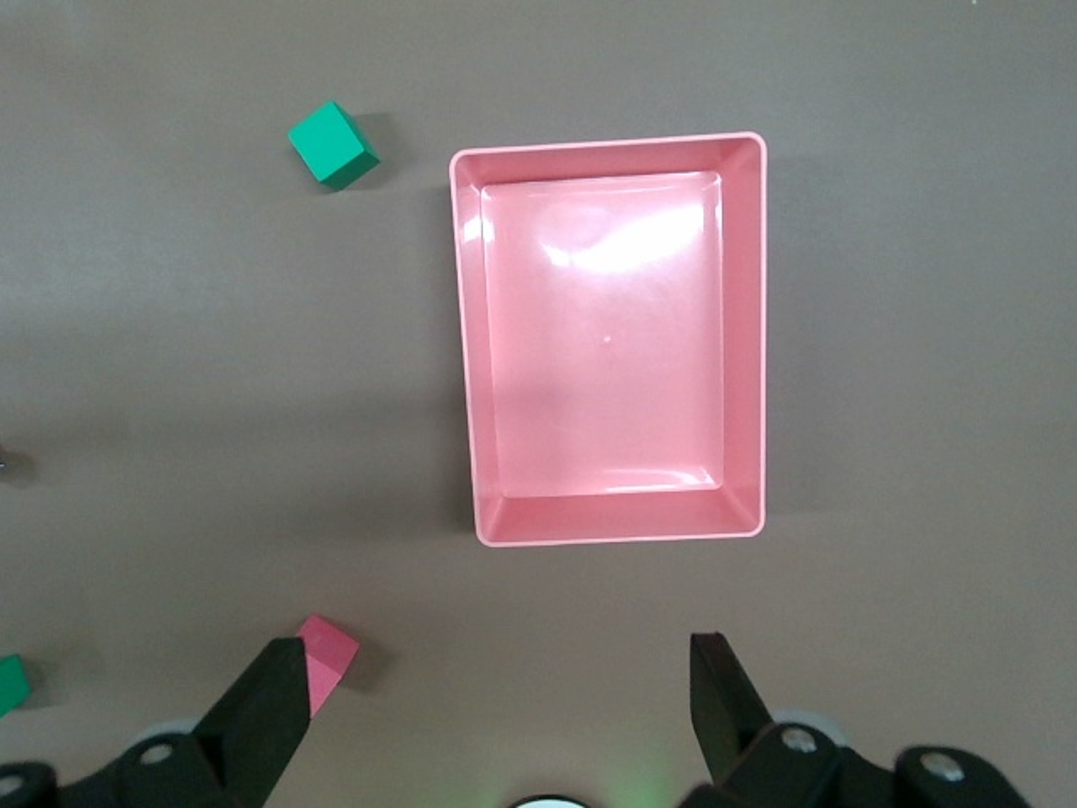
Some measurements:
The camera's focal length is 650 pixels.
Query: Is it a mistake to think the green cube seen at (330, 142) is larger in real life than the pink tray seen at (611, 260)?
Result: yes
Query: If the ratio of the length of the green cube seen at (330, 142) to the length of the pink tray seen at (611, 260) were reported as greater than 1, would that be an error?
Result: yes
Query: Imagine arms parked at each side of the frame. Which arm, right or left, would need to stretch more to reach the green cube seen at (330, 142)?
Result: right
